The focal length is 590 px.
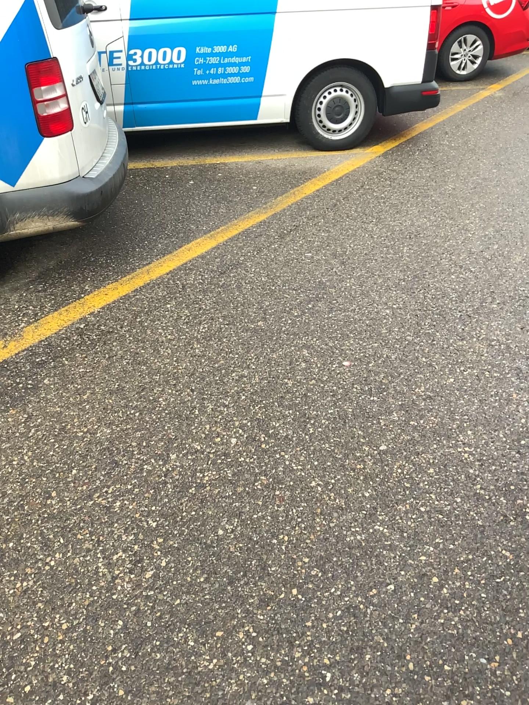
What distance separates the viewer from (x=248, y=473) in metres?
1.96

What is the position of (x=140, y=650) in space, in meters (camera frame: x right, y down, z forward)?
(-0.31, 0.76, 1.46)

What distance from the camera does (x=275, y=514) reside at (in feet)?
5.94

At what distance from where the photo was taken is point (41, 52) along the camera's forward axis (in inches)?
96.0

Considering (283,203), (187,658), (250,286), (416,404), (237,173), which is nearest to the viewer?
(187,658)

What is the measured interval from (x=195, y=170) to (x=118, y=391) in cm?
276

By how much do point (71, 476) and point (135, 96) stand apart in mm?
3475

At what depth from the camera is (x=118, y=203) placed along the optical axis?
402cm

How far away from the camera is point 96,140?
297 centimetres

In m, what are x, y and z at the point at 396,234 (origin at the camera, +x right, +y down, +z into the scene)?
(0.82, -0.68, 3.58)

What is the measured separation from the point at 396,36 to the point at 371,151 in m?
0.89

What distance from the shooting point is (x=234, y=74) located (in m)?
4.51

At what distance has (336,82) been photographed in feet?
15.6

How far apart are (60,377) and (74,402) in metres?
0.19

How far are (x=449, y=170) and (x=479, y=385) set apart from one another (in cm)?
276

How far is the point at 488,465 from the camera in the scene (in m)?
1.95

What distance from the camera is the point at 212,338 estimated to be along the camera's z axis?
265 centimetres

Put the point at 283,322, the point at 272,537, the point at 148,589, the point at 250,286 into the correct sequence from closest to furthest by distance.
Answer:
the point at 148,589, the point at 272,537, the point at 283,322, the point at 250,286

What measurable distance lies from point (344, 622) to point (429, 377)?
114cm

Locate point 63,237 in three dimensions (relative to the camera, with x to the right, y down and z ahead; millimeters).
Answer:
(-1226, -663, 3592)

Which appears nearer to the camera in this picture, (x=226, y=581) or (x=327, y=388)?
(x=226, y=581)

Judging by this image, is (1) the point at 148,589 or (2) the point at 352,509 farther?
(2) the point at 352,509

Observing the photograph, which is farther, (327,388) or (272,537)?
(327,388)
